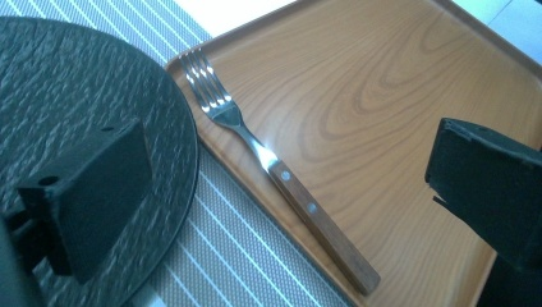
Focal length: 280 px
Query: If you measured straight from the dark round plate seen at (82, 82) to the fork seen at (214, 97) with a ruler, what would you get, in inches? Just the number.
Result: 3.4
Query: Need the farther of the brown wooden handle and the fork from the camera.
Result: fork
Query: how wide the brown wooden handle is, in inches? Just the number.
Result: 0.6
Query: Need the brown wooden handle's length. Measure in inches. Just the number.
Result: 3.8
